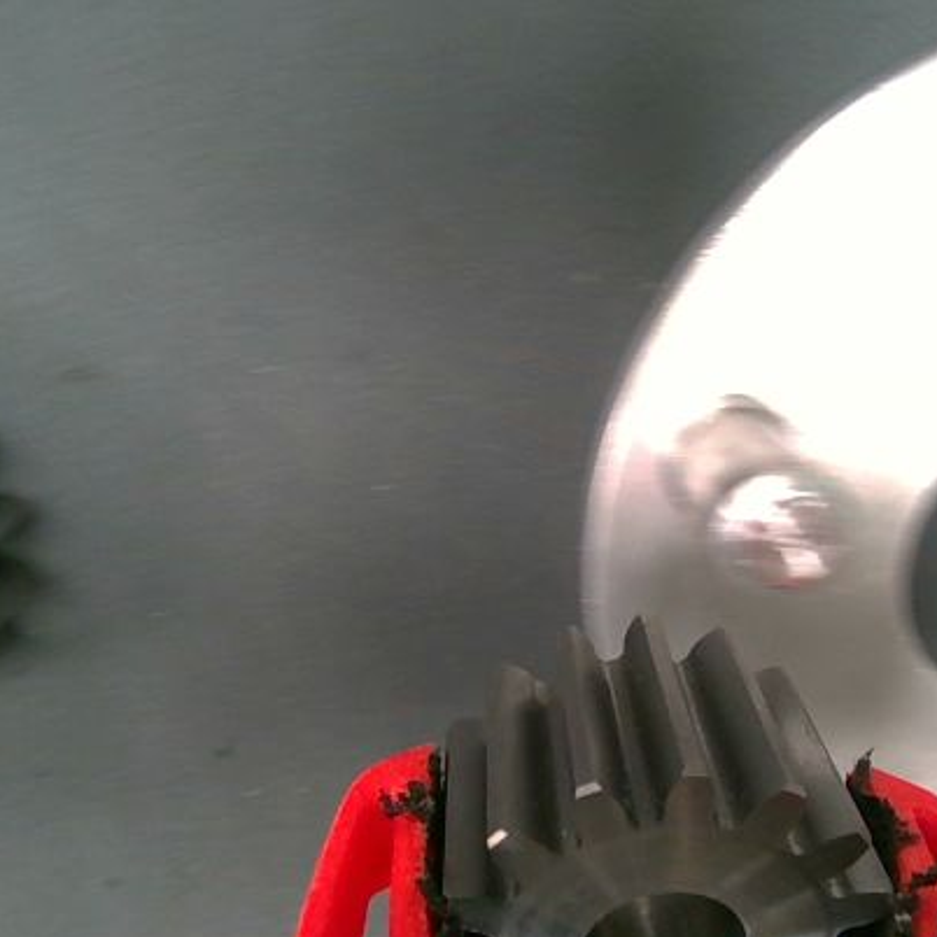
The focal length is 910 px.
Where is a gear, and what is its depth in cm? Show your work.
Pixel: (660, 861)
Endpoints: (444, 870), (867, 839)
Span in the image = √((867 − 444)² + (870 − 839)²) = 424 px
True span ≈ 3.6 cm
Distance = focal length × true span / span in the image = 910 × 3.6 / 424 = 7.7 cm
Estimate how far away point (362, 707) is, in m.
0.141
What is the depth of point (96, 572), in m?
0.128
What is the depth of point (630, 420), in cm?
12.2
